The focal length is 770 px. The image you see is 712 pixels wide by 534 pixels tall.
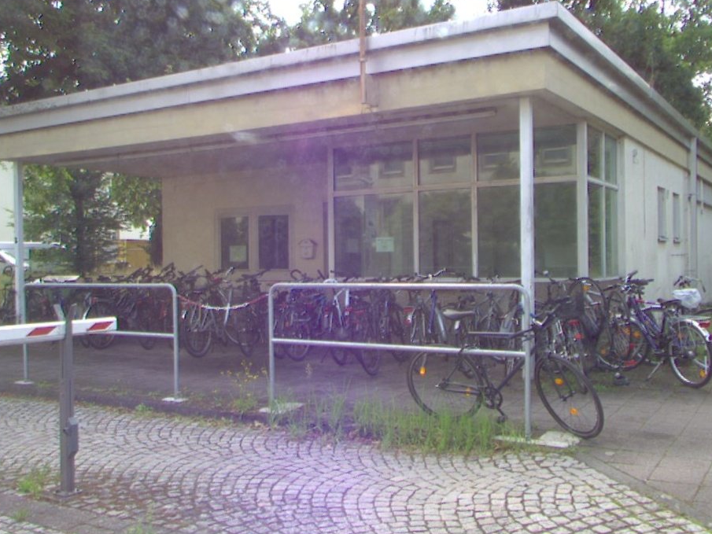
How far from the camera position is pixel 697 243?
16.4 meters

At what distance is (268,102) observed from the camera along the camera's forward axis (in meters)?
9.96

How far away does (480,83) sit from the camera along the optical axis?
8498mm

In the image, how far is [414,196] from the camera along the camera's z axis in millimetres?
11165

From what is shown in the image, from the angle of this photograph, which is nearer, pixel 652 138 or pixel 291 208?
pixel 652 138

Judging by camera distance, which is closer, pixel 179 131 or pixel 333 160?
pixel 179 131

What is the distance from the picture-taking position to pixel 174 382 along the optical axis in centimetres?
880

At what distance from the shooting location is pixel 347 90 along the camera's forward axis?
935 cm

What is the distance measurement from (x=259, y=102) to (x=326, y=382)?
3.73 meters

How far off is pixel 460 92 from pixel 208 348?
16.3 feet

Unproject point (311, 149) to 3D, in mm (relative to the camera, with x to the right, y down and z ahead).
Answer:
(-716, -1792, 12236)

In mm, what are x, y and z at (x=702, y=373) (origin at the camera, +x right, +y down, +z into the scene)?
(3329, 992, 7642)

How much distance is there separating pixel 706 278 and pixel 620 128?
957 centimetres

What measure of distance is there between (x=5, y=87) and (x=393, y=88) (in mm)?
11454

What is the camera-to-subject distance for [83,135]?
1177 cm

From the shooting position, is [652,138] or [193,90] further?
[652,138]

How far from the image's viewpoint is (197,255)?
1591 centimetres

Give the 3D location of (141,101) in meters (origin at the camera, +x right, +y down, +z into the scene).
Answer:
(-3.11, -2.30, 11.00)

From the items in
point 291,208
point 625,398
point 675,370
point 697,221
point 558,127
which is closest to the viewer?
point 625,398

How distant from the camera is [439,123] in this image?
371 inches

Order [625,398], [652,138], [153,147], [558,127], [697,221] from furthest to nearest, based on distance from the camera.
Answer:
[697,221]
[652,138]
[153,147]
[558,127]
[625,398]

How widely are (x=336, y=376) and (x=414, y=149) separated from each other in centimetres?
375

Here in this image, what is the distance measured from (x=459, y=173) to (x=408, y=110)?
660 centimetres
